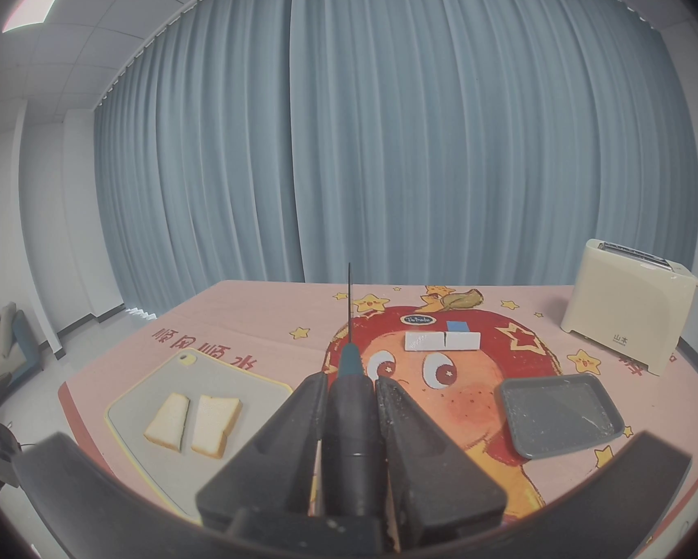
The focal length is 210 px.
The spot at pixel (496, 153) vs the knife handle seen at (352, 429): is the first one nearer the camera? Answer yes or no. no
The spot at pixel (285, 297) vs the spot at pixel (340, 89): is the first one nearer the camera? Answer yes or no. yes
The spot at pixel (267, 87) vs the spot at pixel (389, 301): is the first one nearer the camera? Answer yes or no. no
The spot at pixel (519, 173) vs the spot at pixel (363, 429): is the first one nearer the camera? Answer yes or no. no
